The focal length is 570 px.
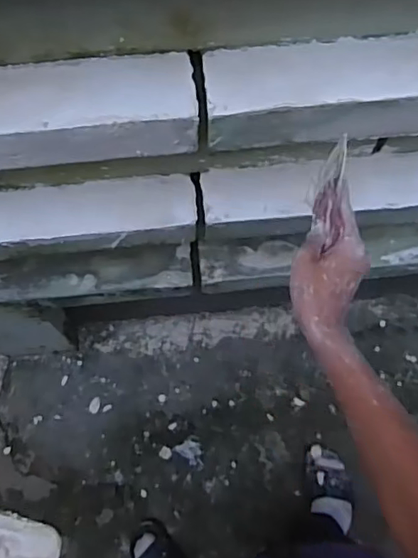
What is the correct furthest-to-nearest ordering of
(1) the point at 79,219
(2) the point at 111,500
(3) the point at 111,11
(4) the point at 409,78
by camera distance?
1. (2) the point at 111,500
2. (1) the point at 79,219
3. (4) the point at 409,78
4. (3) the point at 111,11

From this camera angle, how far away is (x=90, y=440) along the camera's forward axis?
1501 mm

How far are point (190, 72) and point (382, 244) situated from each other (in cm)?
66.3

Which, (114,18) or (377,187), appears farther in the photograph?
(377,187)

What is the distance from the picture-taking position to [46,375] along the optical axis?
1.534 metres

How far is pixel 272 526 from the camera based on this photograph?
57.23 inches

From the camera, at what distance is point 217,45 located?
618 millimetres

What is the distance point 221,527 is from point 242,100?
1.169 metres

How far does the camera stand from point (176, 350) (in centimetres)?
157.2

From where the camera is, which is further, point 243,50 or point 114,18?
point 243,50

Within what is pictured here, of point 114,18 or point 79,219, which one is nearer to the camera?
point 114,18

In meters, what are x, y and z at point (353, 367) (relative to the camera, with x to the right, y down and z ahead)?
(0.133, 0.080, 0.545)

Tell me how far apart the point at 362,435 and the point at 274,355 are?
105.1 centimetres

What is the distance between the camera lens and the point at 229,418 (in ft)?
5.065

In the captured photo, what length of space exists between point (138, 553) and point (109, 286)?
696mm

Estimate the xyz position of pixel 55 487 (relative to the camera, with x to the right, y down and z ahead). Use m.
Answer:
(-0.396, 0.528, 1.474)

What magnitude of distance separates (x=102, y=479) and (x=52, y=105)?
1120mm

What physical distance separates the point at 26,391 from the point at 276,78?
120.4 cm

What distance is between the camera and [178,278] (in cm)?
113.0

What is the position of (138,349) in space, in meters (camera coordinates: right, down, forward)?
(-0.195, 0.188, 1.562)

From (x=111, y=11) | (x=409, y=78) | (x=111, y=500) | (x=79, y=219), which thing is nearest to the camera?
(x=111, y=11)

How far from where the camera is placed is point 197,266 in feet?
3.712

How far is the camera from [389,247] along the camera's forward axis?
3.766ft
